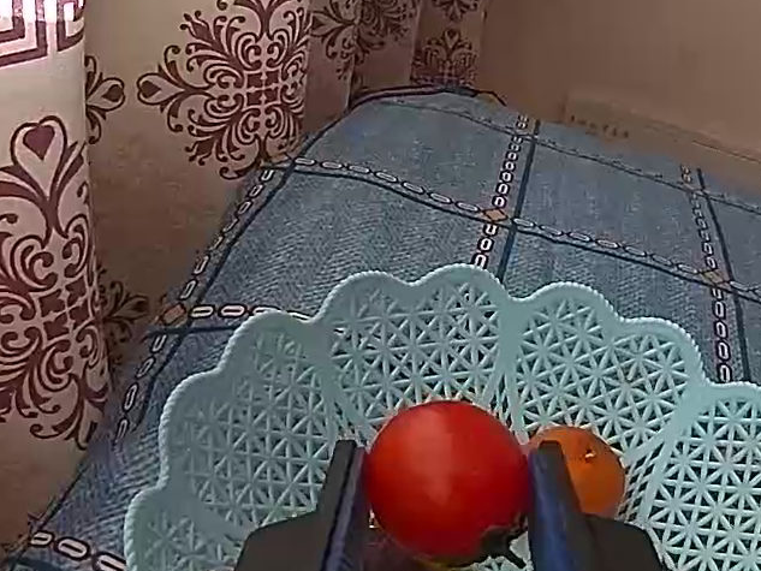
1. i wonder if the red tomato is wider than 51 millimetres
No.
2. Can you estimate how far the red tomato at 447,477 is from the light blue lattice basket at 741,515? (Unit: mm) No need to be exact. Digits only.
174
